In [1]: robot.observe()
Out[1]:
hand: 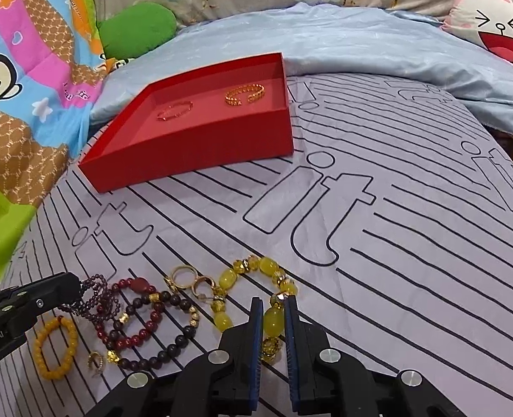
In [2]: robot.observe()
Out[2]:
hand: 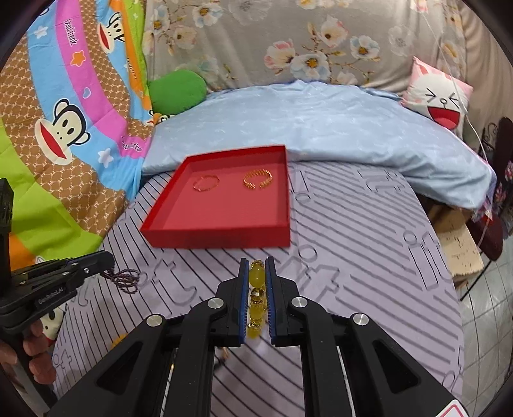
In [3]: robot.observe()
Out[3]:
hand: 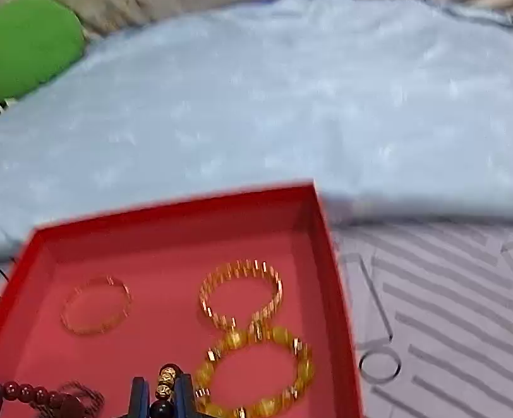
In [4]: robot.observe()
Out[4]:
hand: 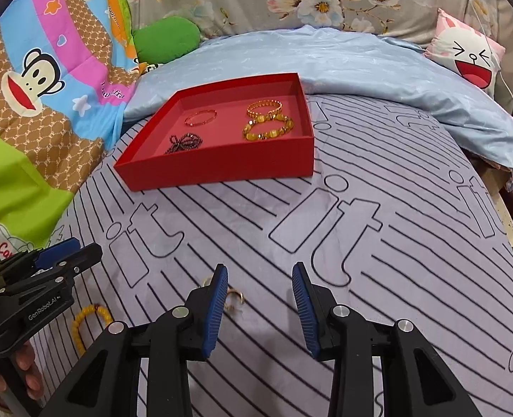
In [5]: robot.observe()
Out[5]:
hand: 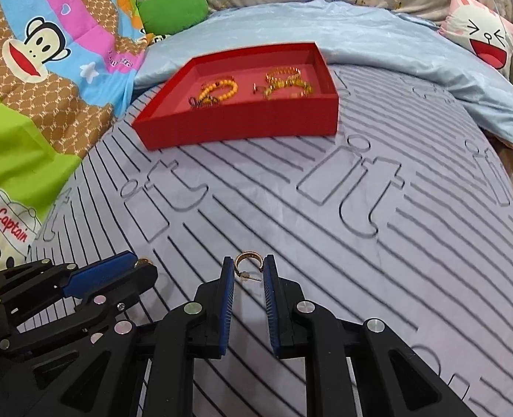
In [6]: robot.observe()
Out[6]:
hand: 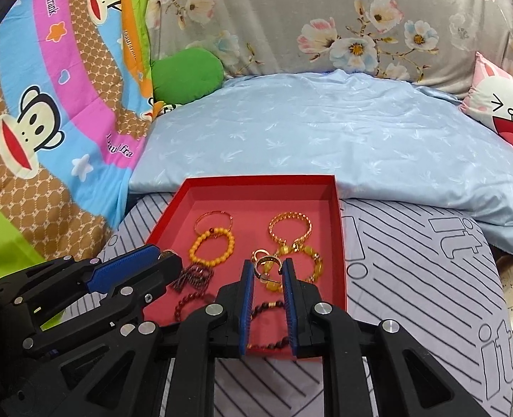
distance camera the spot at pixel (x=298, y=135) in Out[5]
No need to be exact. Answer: 24 cm
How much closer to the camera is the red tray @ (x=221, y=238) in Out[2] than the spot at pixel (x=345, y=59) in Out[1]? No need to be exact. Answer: 9 cm
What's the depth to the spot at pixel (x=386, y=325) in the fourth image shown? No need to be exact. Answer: 7 cm
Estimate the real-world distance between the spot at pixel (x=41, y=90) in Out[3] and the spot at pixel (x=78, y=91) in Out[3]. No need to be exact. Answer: 19 cm
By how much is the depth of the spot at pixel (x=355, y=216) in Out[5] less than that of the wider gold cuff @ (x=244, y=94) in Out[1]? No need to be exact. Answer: 21 cm
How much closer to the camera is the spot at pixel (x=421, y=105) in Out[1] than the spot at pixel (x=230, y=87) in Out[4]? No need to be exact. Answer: 9 cm
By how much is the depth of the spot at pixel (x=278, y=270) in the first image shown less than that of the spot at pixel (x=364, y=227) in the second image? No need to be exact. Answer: 11 cm
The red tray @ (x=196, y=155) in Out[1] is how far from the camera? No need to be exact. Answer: 25 cm
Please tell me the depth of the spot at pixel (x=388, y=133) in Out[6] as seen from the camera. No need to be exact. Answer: 41 cm
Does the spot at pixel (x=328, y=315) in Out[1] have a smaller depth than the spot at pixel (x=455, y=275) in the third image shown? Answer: yes
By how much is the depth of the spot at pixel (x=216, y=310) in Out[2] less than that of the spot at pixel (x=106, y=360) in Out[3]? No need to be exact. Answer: 17 cm
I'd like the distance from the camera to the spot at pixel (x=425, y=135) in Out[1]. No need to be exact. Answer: 24 cm
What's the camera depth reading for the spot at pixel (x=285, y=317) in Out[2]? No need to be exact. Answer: 7 cm
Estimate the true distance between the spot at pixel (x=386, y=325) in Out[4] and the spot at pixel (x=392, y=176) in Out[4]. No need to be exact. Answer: 19 cm
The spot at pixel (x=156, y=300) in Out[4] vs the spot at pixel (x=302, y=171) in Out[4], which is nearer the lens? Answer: the spot at pixel (x=156, y=300) in Out[4]
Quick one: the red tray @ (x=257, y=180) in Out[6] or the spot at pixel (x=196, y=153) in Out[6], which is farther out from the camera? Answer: the spot at pixel (x=196, y=153) in Out[6]
